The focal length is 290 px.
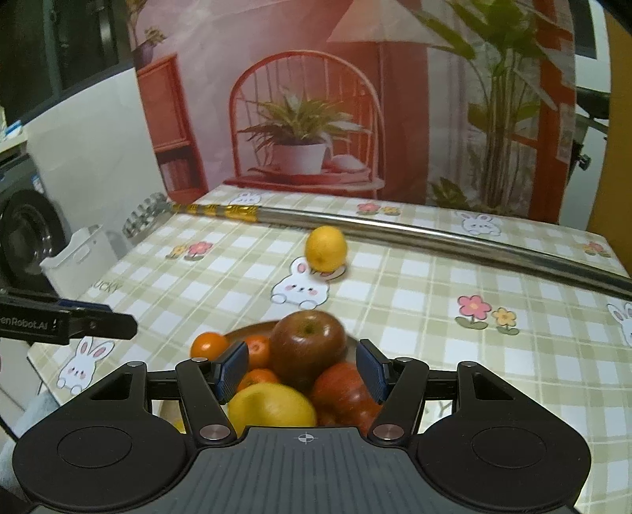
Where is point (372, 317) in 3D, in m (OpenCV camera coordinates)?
(0.076, 0.045, 0.315)

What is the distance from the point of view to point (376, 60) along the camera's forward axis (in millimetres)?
527

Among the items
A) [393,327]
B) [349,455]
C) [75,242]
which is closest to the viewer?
[349,455]

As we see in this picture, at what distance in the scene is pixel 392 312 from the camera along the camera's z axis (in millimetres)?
317

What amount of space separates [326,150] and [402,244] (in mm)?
416

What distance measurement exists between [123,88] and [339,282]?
137.3 cm

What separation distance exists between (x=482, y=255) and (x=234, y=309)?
338 millimetres

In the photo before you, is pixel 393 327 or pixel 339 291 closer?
pixel 393 327

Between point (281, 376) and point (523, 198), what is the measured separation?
2.382 feet

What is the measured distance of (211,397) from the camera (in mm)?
72

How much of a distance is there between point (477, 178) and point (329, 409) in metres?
0.68

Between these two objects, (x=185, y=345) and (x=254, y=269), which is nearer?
(x=185, y=345)

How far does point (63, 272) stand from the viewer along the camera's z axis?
91.6cm

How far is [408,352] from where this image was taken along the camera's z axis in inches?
10.63

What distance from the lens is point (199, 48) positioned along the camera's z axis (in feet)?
1.98

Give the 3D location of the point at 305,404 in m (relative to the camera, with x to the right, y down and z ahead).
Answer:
(0.002, 0.086, 0.186)

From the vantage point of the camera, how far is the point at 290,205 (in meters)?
0.57

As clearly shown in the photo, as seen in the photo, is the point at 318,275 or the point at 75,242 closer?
the point at 318,275

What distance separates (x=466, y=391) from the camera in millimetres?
69

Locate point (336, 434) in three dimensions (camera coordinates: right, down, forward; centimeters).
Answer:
(0.7, 3.4, 5.8)

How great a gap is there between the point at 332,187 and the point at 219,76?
44.7 cm

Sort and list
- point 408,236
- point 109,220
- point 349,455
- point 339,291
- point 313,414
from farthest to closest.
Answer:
point 109,220 > point 408,236 > point 339,291 > point 313,414 > point 349,455

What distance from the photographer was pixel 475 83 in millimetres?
475
